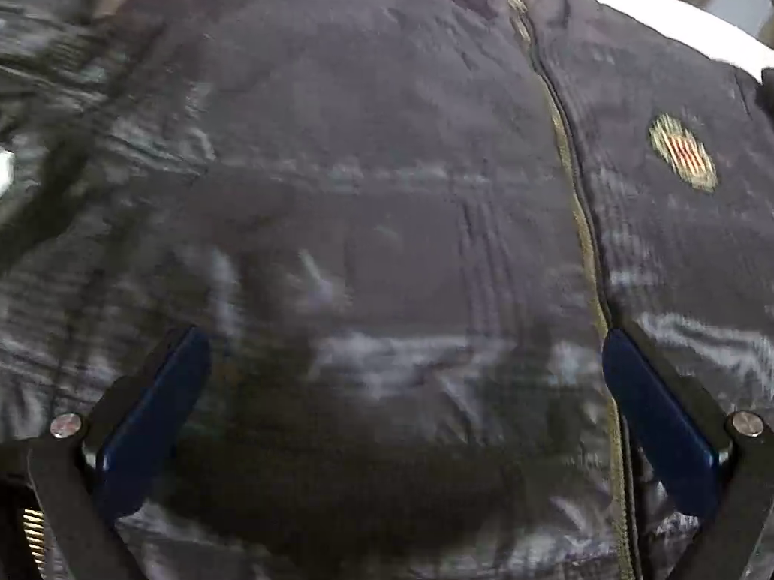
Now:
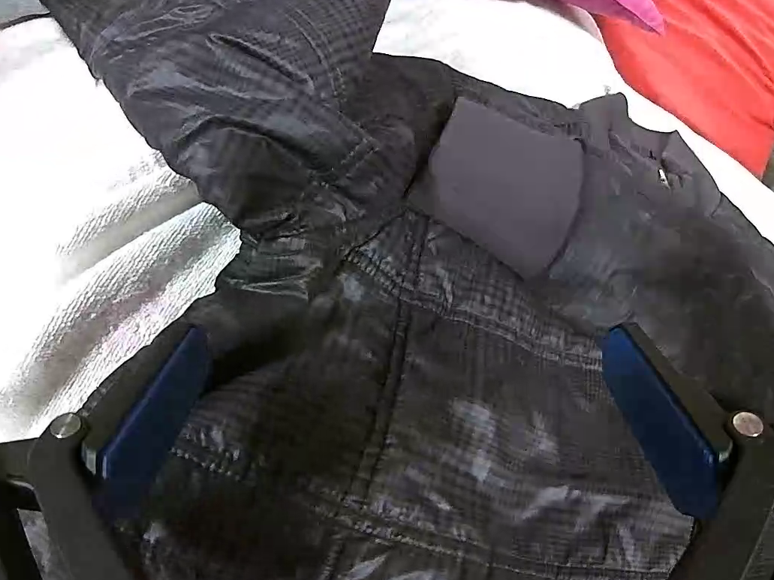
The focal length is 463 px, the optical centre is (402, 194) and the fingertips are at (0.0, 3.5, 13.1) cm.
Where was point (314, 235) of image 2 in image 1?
[43, 129]
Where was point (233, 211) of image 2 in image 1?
out of view
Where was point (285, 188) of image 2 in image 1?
[14, 98]
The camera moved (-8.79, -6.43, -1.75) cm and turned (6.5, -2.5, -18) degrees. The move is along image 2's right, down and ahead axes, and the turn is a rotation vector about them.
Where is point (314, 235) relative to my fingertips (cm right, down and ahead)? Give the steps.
Same point in image 1: (43, 129)
Lens distortion: too large to triangulate
Estimated depth: about 16.4 cm
Right of the camera = (x - centre x) * depth / focal length = (314 - 402) * 16.4 / 463 = -3.1 cm
Down from the camera = (y - centre y) * depth / focal length = (235 - 194) * 16.4 / 463 = 1.5 cm
From the fingertips = (right, down, depth) - fingertips = (-3.1, 1.5, 16.4) - (0.0, 3.5, 13.1) = (-3.1, -2.0, 3.3) cm
Between the fingers? no
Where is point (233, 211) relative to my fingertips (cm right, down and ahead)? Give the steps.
Same point in image 1: out of view, so can't triangulate
Estimated depth: about 15.1 cm
Right of the camera: about -5.8 cm
Down from the camera: about 0.6 cm
From the fingertips = (right, down, depth) - fingertips = (-5.8, 0.6, 15.1) - (0.0, 3.5, 13.1) = (-5.8, -2.9, 2.0) cm
Between the fingers? no
